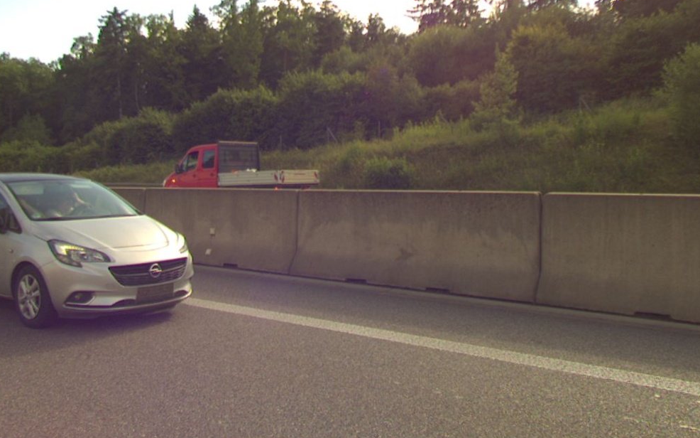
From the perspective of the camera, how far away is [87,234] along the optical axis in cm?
675

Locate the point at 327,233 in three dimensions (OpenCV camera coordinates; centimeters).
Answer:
(-31, 18, 959)

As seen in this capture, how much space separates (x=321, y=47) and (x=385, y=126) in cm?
3114

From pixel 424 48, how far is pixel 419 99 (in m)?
20.2

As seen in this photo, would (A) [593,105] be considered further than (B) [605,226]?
Yes

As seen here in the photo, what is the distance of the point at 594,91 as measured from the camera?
39214mm

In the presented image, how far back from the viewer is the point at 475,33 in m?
67.2

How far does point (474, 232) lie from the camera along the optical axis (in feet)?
27.3

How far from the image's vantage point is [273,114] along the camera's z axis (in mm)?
49545

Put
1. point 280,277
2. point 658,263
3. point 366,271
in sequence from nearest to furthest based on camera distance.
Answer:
point 658,263 → point 366,271 → point 280,277

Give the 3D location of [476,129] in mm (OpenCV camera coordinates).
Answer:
(6837, -4750, 38961)

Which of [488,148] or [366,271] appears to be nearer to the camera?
[366,271]

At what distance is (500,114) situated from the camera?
33401 millimetres

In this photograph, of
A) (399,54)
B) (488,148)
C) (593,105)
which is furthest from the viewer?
(399,54)

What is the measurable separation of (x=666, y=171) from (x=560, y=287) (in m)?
22.4

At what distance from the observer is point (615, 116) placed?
1228 inches

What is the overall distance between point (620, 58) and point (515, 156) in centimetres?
1162

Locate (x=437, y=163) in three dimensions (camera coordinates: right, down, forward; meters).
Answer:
(4.09, -2.60, 33.94)

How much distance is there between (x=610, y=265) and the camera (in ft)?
24.5

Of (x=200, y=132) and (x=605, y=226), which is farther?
(x=200, y=132)

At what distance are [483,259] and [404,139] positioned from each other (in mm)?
31483

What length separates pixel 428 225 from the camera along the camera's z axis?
8.68m

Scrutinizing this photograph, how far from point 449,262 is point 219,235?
395 centimetres
